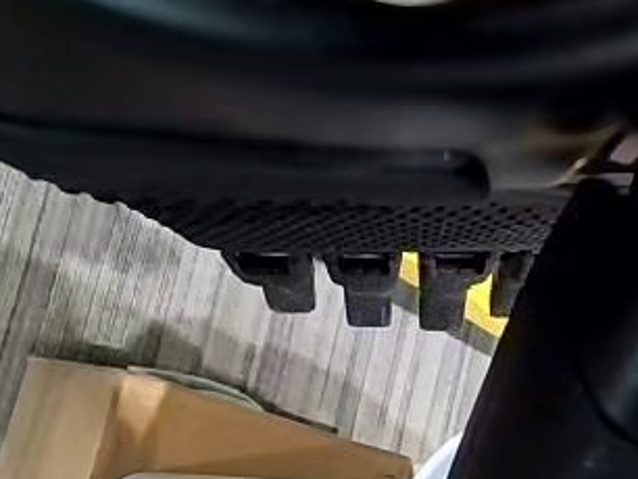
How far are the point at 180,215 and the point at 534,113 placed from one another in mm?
58

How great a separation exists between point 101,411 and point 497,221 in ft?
1.330

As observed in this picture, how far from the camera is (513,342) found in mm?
73

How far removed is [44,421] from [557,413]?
0.509 m

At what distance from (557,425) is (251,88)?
46 millimetres

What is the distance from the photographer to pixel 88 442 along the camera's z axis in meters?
0.444

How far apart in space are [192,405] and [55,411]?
0.115 m

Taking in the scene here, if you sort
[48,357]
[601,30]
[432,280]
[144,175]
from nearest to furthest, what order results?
[601,30] → [144,175] → [432,280] → [48,357]

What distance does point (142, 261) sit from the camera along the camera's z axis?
24.41 inches

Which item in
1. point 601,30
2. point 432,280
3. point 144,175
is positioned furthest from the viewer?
point 432,280

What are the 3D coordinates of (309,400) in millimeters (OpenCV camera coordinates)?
(-11, 190, 730)

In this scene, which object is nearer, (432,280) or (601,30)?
(601,30)

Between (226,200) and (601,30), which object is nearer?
(601,30)

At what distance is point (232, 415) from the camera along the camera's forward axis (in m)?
0.473

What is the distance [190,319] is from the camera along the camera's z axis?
0.646 meters

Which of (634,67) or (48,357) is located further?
(48,357)

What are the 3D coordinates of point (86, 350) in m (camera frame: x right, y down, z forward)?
(-0.202, 0.101, 0.583)

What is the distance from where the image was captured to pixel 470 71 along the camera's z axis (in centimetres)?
5.2

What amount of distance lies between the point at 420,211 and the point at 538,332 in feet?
0.106

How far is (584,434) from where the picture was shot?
0.063 metres

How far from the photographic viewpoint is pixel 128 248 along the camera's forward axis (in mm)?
612

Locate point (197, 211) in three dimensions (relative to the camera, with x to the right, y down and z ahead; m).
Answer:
(-0.017, -0.003, 0.097)

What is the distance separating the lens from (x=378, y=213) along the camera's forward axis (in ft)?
0.327
